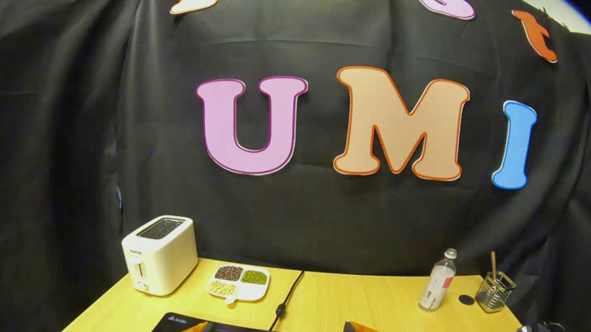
**From pixel (246, 298), how far is pixel (201, 189), in inches? Return JSON.**
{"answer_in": 14.2}

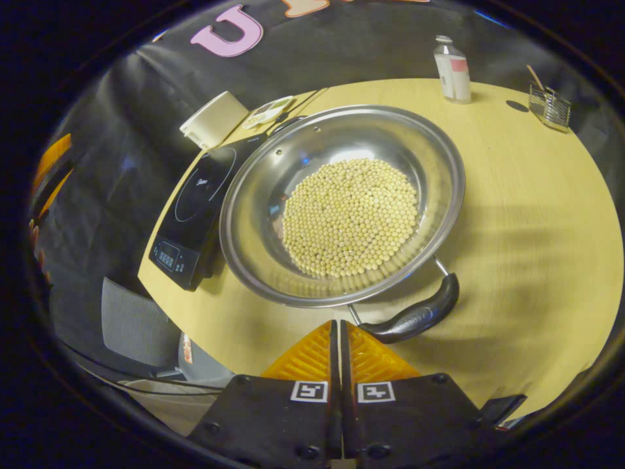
**From pixel (452, 250), how far is pixel (162, 236), in inches? Return JSON.**
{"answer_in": 19.3}

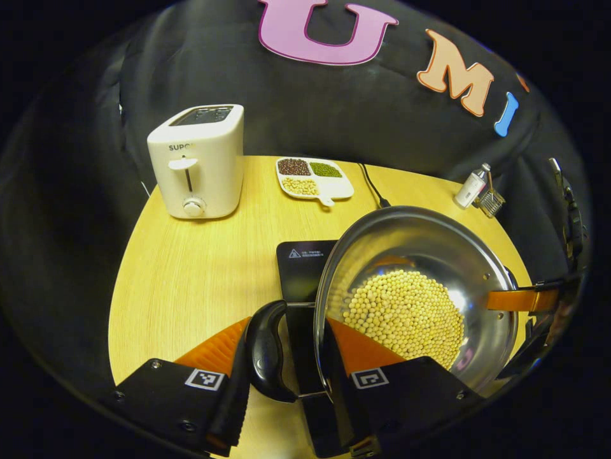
**From pixel (272, 82), how far is pixel (428, 204), in inches? Return JSON.**
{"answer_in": 19.5}

